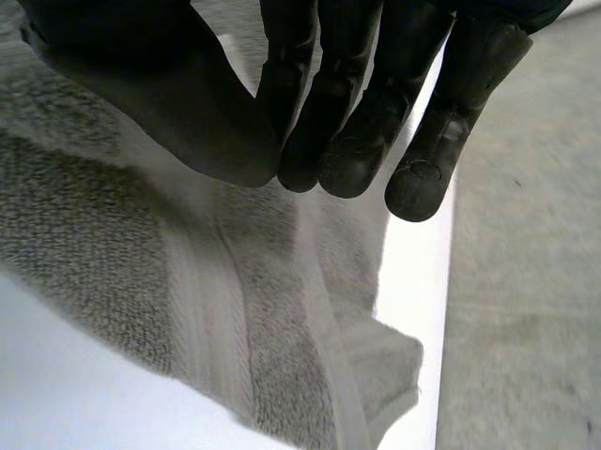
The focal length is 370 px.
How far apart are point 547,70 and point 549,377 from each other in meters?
0.536

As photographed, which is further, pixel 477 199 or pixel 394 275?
pixel 477 199

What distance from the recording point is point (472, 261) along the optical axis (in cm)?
58.4

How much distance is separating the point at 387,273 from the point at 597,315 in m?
0.302

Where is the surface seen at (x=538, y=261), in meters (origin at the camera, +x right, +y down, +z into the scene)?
(0.349, 0.057, 0.530)

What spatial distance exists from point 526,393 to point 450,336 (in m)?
0.115

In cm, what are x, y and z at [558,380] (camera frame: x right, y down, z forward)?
(32.4, 19.7, 45.4)

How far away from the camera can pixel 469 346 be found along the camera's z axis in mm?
529

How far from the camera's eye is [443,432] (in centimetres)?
49.5

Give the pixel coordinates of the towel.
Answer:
(122, 253)

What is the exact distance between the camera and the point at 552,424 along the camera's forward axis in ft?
1.437

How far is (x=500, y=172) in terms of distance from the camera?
629 mm

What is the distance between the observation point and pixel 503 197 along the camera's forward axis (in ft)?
1.985

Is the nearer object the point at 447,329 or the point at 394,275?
the point at 394,275

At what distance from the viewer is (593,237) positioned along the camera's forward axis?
1.656 feet

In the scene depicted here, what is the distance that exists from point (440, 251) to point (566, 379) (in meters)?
0.218

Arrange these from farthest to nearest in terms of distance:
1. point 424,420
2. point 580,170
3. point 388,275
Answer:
point 580,170
point 424,420
point 388,275

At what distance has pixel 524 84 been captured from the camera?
68.4 centimetres
